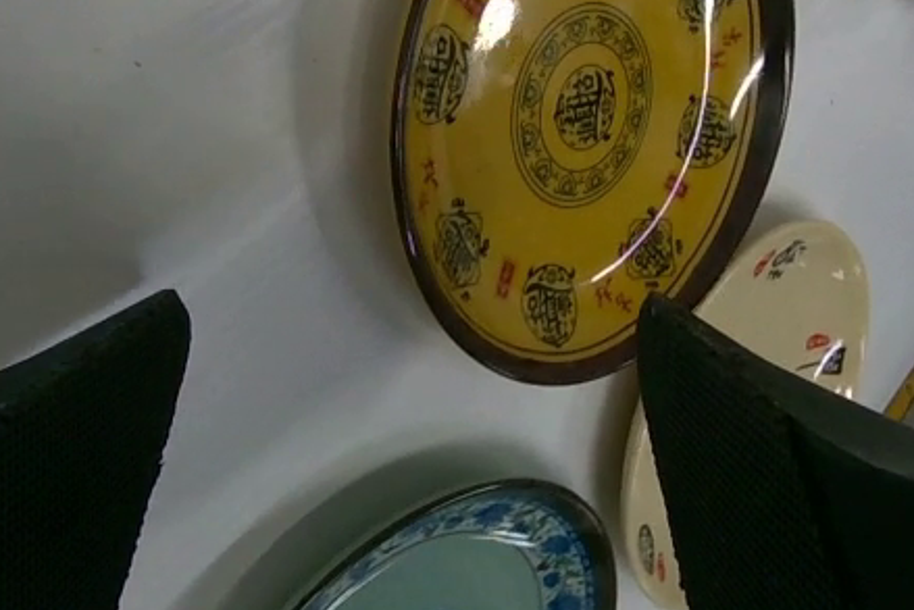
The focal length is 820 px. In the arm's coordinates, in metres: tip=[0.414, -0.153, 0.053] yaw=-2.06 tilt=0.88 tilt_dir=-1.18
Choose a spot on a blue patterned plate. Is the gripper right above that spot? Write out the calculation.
Blue patterned plate: pixel (477, 602)
Going straight down, the gripper lands at: (305, 255)
Error right in the picture ≈ 0.054 m
Error up in the picture ≈ -0.119 m
Picture right, in the arm's axes = (cos(yaw), sin(yaw)) = (cos(-2.06), sin(-2.06)) = (-0.470, -0.883)
Picture up, in the arm's axes = (-sin(yaw), cos(yaw)) = (0.883, -0.470)
Move = error right * picture right + error up * picture up = 0.054 * (-0.470, -0.883) + (-0.119) * (0.883, -0.470) = (-0.130, 0.008) m
Goal = tip + move = (0.414, -0.153) + (-0.130, 0.008) = (0.284, -0.145) m
Length of the move = sqrt((-0.130)^2 + 0.008^2) = 0.130 m
Lined up (within 0.02 m)? 0.130 >= 0.02, so no
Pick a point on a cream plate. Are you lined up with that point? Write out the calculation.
Cream plate: pixel (794, 294)
Going straight down, the gripper lands at: (305, 255)
Error right in the picture ≈ 0.217 m
Error up in the picture ≈ -0.057 m
Picture right, in the arm's axes = (cos(yaw), sin(yaw)) = (cos(-2.06), sin(-2.06)) = (-0.470, -0.883)
Picture up, in the arm's axes = (-sin(yaw), cos(yaw)) = (0.883, -0.470)
Move = error right * picture right + error up * picture up = 0.217 * (-0.470, -0.883) + (-0.057) * (0.883, -0.470) = (-0.152, -0.165) m
Goal = tip + move = (0.414, -0.153) + (-0.152, -0.165) = (0.262, -0.318) m
Length of the move = sqrt((-0.152)^2 + (-0.165)^2) = 0.224 m
Lined up (within 0.02 m)? 0.224 >= 0.02, so no
